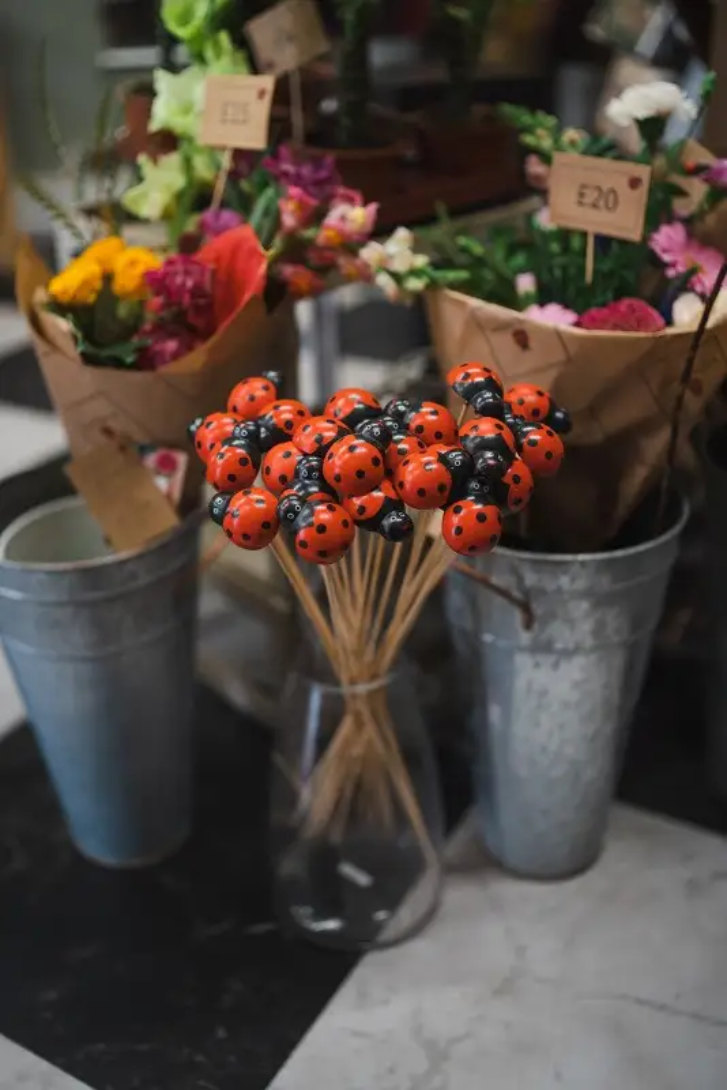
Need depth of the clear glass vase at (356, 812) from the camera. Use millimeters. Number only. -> 1282
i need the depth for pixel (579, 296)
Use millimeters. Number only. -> 1179
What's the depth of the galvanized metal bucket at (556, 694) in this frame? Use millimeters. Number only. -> 1207
